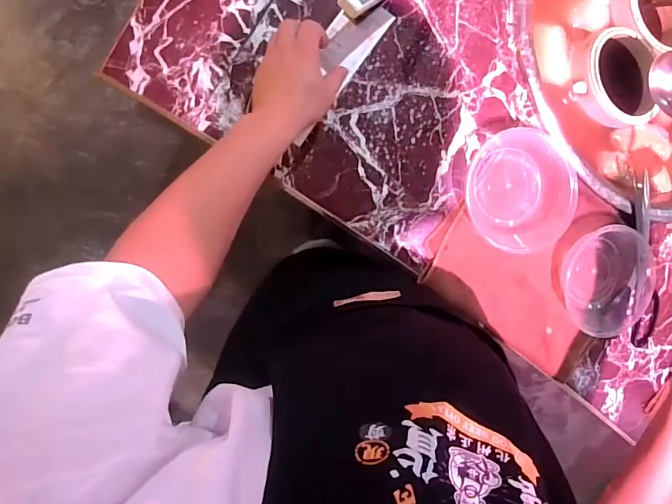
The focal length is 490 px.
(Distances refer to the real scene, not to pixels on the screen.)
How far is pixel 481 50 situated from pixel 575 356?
0.41 m

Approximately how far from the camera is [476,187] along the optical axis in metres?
0.57

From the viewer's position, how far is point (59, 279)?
32.5 cm

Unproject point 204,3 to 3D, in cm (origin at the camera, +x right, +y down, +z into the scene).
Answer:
(-15.1, -30.8, 53.4)

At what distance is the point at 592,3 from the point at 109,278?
0.69 metres

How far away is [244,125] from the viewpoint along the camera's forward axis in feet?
1.50

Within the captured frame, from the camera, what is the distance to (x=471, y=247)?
23.38 inches

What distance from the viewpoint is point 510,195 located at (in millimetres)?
570

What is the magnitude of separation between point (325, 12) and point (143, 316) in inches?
16.43

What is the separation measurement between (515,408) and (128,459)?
0.990 feet

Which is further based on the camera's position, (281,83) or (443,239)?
(443,239)

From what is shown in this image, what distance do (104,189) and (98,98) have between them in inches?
11.31

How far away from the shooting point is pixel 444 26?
0.54 m

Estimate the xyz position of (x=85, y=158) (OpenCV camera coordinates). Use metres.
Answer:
(-0.757, -0.297, 1.345)

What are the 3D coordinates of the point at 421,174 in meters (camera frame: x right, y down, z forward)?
(0.102, -0.092, 0.575)

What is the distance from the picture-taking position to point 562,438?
1.47 meters

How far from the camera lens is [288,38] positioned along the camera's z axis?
1.603ft

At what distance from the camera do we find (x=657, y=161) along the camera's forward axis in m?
0.60

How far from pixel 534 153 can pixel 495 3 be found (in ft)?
0.62
